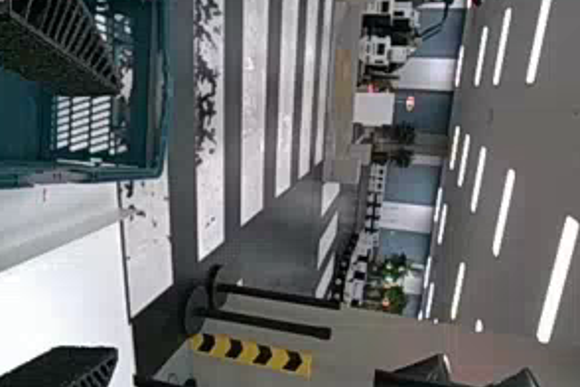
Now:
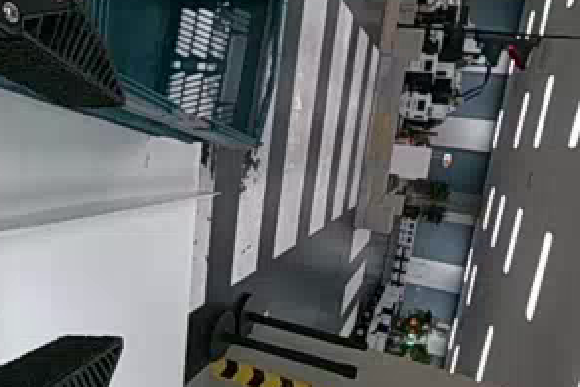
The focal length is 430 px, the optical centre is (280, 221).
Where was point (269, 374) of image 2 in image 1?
[246, 343]
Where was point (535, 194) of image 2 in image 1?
[496, 131]
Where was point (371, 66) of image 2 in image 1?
[325, 12]
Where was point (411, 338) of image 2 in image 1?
[387, 282]
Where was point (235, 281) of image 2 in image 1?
[203, 255]
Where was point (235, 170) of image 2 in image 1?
[189, 144]
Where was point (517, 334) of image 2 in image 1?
[486, 270]
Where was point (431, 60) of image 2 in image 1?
[387, 0]
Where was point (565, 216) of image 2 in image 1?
[525, 153]
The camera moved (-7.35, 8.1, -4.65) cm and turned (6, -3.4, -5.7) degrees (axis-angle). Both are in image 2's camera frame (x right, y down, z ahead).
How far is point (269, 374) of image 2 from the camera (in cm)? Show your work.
Same point in image 1: (246, 343)
Lens distortion: small
Without the rotation = (246, 343) rotated by (-6, 3.4, 5.7) degrees = (256, 390)
Parallax in y = 390 − 374 = 16 px
Pixels from centre = 390 − 221 = 169 px
Depth = (focal length × move down − pixels from centre × move ahead) ÷ parallax = (430 × 8.1 − 169 × (-4.65)) ÷ 16 = (3483 − (-785.85)) ÷ 16 = 4268.85 ÷ 16 = 266.8 cm
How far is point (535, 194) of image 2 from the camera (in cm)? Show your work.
Same point in image 1: (496, 131)
Lens distortion: small
Without the rotation = (496, 131) rotated by (-6, 3.4, 5.7) degrees = (532, 198)
Parallax in y = 198 − 194 = 4 px, too small to triangulate
Depth by eye ≈ 706.4 cm
